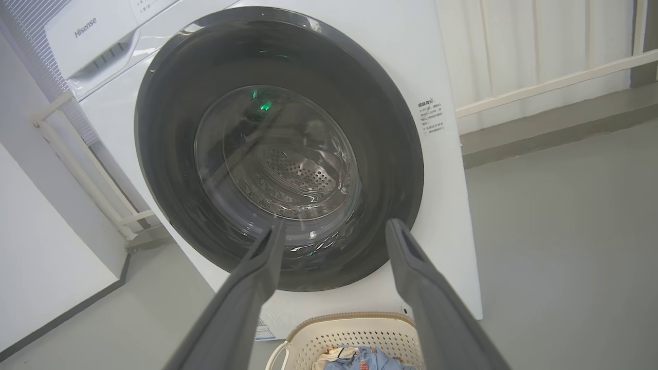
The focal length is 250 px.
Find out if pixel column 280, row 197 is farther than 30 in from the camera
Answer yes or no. no
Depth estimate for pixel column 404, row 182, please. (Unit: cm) 36.9 cm
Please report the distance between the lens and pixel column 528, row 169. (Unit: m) 0.979 m
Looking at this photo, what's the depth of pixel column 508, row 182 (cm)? 95.6 cm
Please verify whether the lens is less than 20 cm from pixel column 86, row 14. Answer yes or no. no
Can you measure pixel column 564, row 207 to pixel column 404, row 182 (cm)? 72.2 cm
